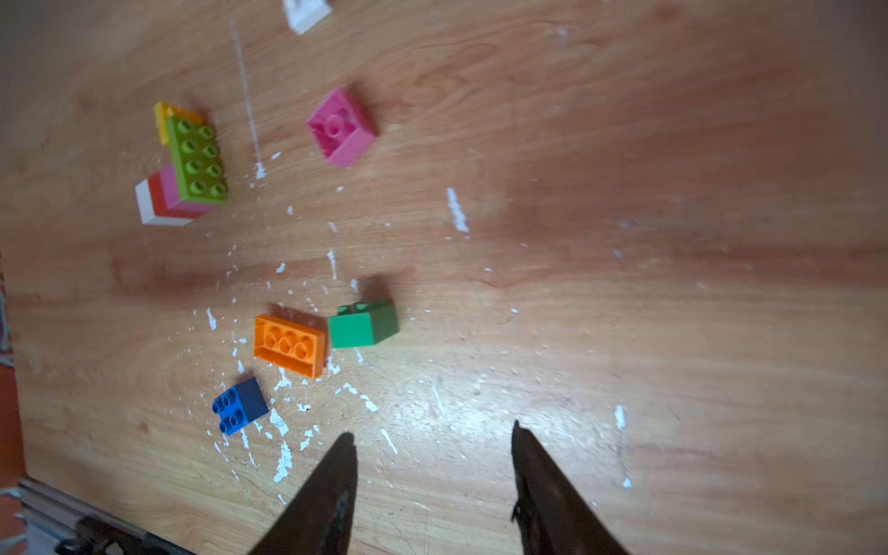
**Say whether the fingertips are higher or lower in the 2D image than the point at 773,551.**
The fingertips are higher in the 2D image.

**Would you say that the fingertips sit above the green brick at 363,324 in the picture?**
No.

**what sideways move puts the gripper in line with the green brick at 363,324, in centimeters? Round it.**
4 cm left, roughly.

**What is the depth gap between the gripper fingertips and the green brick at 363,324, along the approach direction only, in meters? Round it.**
About 0.09 m, forward only.

